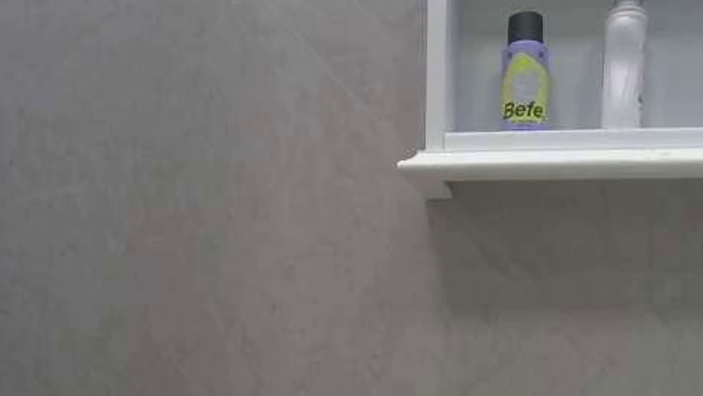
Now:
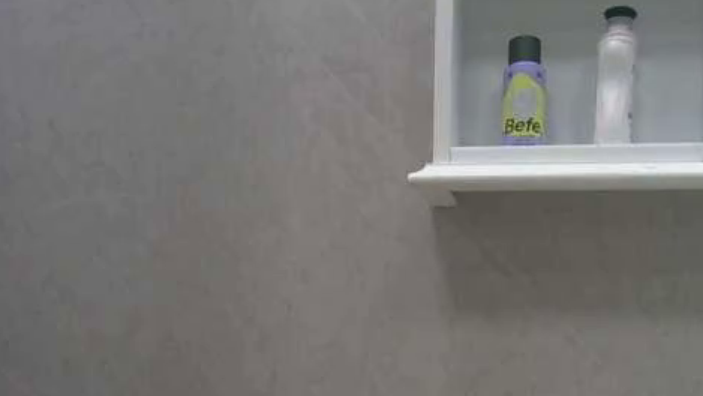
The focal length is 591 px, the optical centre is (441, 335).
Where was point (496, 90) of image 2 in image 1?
[495, 72]
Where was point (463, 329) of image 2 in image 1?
[460, 330]
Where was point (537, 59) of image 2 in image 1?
[539, 37]
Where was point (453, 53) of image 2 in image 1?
[447, 30]
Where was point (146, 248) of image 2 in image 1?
[122, 243]
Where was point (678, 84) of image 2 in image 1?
[691, 66]
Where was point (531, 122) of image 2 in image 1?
[532, 106]
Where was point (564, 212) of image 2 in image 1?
[568, 204]
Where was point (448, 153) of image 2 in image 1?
[442, 140]
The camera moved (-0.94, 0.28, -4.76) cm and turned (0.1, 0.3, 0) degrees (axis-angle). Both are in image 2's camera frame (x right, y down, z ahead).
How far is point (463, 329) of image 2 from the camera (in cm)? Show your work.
Match in image 1: (460, 330)
Lens distortion: small
With the camera's turn undone = (460, 330) rotated by (-0.1, -0.3, 0) degrees = (457, 331)
Shift in x = 457 - 463 = -6 px, too small to triangulate
Depth ≈ 68.7 cm
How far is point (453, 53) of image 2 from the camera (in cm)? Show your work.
Match in image 1: (447, 30)
Lens distortion: small
With the camera's turn undone = (447, 30) rotated by (-0.1, -0.3, 0) degrees = (444, 31)
Shift in y = 31 - 53 = -22 px
Pixels from centre = 31 - 335 = -304 px
Depth = (focal length · move down - pixels from centre · move ahead) / shift = (591 · 0.28 - (-304) · (-4.76)) / (-22) = (165.48 - 1447.04) / (-22) = -1281.56 / (-22) = 58.3 cm
